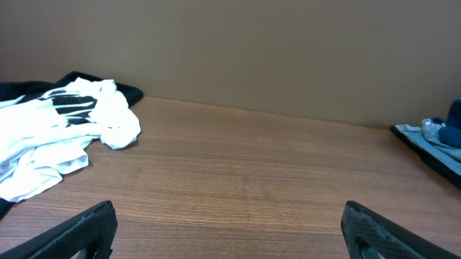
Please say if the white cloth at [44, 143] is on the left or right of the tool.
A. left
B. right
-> A
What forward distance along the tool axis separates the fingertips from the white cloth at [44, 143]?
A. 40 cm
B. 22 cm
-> B
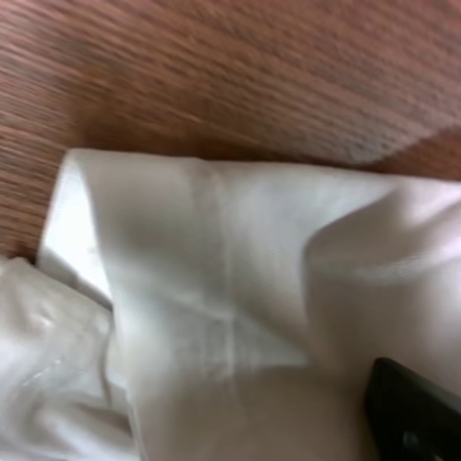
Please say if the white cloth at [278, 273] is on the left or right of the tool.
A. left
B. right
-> B
